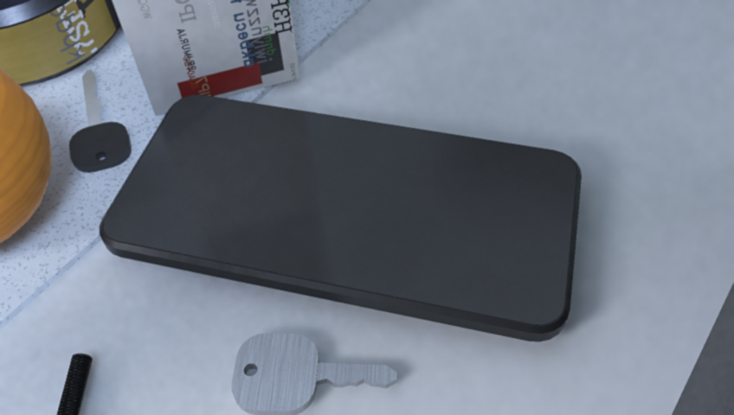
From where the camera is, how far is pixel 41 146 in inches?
8.51

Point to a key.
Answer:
(292,374)

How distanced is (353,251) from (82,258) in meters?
0.091

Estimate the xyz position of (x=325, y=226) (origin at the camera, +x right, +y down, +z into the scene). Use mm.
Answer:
(-13, 6, 222)

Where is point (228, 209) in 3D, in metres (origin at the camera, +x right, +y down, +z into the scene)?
(-0.045, 0.001, 0.227)

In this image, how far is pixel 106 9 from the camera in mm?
285

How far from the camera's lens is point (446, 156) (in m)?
0.239

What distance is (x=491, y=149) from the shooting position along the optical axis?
9.46 inches

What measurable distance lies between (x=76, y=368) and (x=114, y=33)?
15.4 cm

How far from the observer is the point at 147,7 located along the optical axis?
0.761 feet

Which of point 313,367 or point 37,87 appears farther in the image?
point 37,87

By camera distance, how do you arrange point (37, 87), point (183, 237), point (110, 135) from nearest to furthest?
1. point (183, 237)
2. point (110, 135)
3. point (37, 87)

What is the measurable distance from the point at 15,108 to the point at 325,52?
0.416ft

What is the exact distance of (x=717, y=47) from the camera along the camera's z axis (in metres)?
0.286

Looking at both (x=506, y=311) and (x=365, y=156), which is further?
(x=365, y=156)

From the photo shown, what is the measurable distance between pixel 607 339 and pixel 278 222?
0.349 feet

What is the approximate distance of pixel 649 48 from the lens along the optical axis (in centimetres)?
28.7

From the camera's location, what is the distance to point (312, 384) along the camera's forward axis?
7.75 inches
